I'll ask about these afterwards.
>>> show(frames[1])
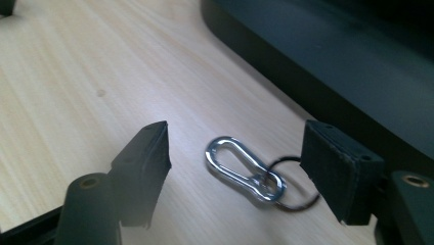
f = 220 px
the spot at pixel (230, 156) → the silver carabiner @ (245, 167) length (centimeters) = 1.1
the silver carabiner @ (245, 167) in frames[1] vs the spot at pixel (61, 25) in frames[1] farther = spot at pixel (61, 25) in frames[1]
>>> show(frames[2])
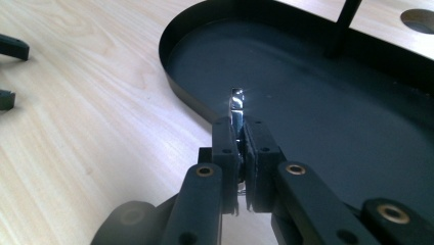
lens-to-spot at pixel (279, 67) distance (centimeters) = 22.9
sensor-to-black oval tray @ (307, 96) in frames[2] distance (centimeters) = 20.7
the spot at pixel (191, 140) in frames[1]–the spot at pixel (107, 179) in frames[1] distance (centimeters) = 7.5
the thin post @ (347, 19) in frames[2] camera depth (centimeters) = 19.7
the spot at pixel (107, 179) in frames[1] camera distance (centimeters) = 6.4
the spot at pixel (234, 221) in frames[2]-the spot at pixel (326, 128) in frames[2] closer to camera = spot at pixel (234, 221) in frames[2]
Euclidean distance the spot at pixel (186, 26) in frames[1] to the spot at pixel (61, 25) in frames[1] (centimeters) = 10.7
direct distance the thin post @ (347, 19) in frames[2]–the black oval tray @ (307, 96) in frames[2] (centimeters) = 7.6
